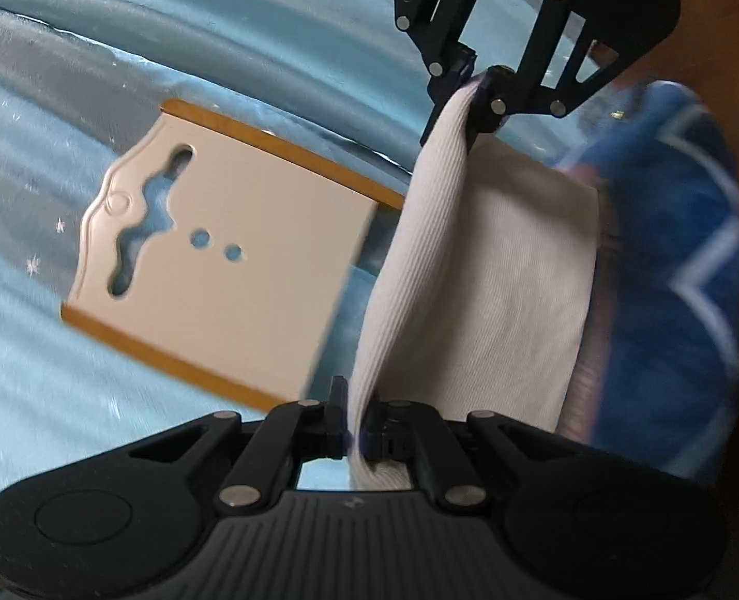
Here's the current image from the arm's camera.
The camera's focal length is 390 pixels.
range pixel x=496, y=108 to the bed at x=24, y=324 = 58.1 cm
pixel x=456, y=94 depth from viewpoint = 15.9 cm
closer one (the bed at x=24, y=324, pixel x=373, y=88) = the bed at x=24, y=324
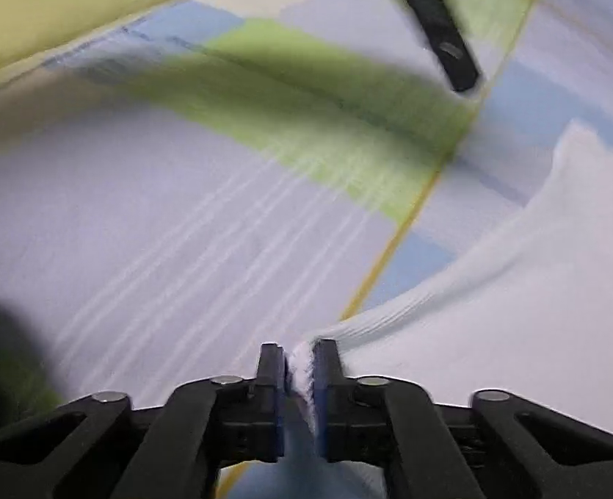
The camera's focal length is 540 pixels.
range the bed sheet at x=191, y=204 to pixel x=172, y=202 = 0.8 cm
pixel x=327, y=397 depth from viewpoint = 10.3 cm
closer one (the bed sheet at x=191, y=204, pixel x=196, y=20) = the bed sheet at x=191, y=204
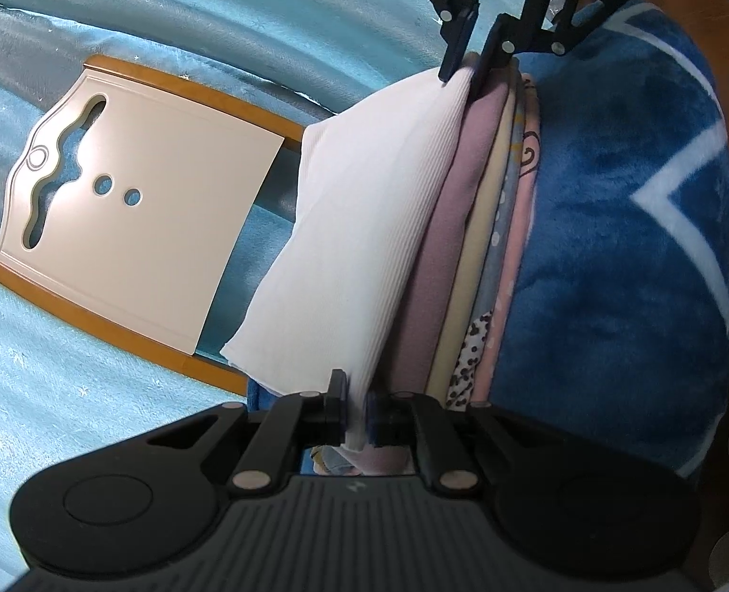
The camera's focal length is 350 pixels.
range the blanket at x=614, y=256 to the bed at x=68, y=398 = 55.7 cm
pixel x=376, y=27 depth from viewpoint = 44.5 cm
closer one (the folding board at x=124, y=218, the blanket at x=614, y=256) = the blanket
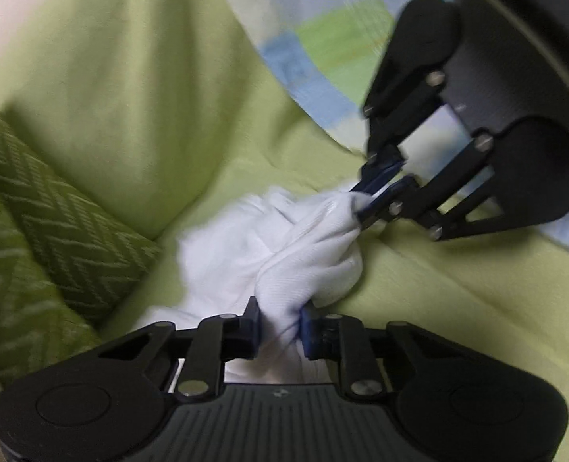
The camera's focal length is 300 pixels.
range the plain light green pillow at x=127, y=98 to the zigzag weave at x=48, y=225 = 20.8 cm
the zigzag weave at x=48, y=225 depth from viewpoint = 28.6 cm
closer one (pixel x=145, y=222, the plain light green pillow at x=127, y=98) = the plain light green pillow at x=127, y=98
